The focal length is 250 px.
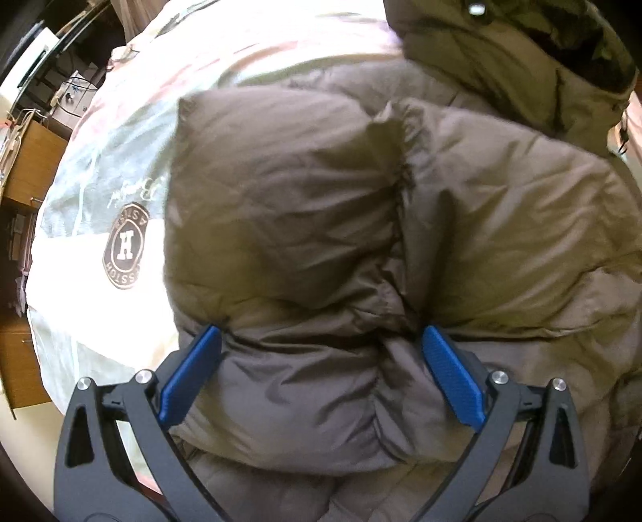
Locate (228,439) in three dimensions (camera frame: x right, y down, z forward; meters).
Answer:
(-0.043, 0.086, 0.086)

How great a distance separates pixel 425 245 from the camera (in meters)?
0.092

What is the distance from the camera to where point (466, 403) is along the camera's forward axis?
2.48 inches

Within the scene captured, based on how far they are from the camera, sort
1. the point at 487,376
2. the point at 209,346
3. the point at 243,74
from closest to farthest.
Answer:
the point at 487,376 < the point at 209,346 < the point at 243,74

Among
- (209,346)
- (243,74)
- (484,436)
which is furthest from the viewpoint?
(243,74)

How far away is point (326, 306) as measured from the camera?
0.338ft

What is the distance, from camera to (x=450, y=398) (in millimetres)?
74

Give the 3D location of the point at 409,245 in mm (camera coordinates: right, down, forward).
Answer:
(36, -4, 94)

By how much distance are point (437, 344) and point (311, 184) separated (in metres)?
0.083

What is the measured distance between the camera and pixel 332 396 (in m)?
0.096

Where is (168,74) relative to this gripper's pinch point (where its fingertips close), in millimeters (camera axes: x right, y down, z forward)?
(-179, -249, 58)

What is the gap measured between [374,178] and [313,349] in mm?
75

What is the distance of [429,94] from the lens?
129 mm

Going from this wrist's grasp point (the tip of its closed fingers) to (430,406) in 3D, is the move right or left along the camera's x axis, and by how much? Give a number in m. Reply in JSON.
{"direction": "right", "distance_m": 0.047}

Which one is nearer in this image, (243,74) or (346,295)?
(346,295)

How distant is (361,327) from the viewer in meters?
0.099

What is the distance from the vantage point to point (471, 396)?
6.1cm

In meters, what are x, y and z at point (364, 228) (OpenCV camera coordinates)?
(0.017, -0.011, 0.097)

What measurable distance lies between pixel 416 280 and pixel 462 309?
1.06 inches

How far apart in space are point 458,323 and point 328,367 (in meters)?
0.063

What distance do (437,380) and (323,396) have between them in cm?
5.0

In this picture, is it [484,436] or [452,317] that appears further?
[452,317]

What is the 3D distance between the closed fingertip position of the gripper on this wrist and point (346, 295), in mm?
36

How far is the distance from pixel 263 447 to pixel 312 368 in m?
0.045

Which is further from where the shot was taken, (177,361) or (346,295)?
(346,295)

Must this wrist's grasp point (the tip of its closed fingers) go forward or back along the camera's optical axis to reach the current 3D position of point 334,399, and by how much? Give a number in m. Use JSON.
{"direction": "back", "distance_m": 0.034}

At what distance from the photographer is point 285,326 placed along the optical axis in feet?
0.329
